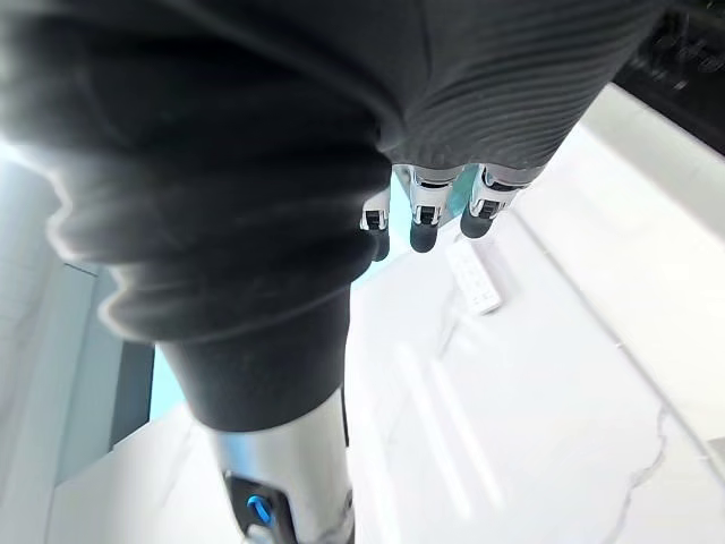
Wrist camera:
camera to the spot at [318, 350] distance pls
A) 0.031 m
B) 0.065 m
B)
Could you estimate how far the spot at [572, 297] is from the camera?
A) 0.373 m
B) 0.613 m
B)
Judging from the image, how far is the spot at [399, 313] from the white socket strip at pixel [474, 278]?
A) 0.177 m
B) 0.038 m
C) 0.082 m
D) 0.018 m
A)
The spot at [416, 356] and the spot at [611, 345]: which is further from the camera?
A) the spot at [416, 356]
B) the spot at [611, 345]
A)
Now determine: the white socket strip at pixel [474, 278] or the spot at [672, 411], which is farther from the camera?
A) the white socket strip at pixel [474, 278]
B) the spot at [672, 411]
A)
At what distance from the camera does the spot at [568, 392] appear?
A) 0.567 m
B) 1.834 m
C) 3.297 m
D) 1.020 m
A)
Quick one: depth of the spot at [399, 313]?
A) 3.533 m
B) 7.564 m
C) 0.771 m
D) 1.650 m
C)
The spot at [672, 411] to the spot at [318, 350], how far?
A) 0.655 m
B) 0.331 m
A)
